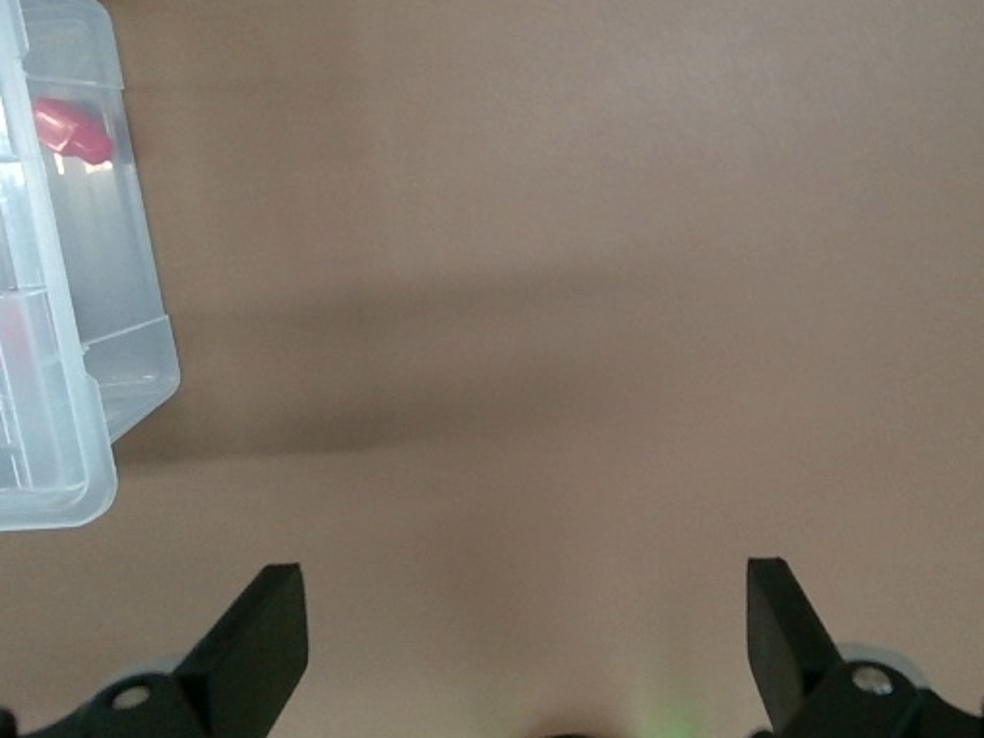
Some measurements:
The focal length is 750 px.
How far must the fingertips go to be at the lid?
44.4 centimetres
